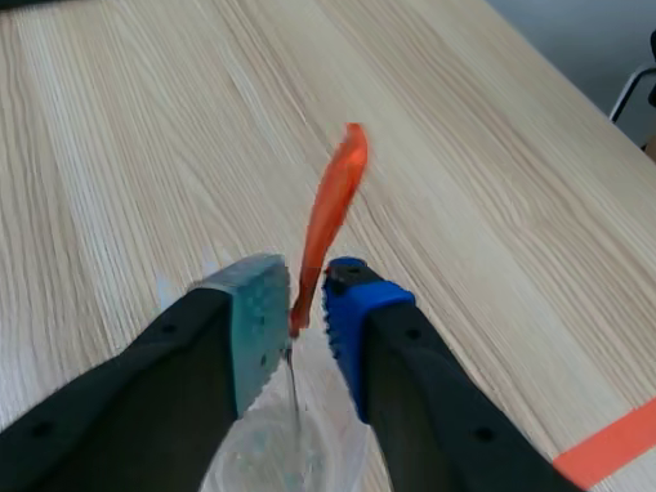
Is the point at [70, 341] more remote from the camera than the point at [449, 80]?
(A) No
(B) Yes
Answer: (A) No
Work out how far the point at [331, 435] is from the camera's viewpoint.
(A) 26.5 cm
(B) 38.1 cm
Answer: (A) 26.5 cm
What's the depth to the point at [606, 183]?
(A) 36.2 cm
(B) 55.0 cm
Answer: (A) 36.2 cm
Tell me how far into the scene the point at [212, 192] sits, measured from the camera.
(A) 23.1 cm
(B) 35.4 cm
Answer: (B) 35.4 cm
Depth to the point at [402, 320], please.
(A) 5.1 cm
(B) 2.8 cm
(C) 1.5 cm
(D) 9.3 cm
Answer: (D) 9.3 cm
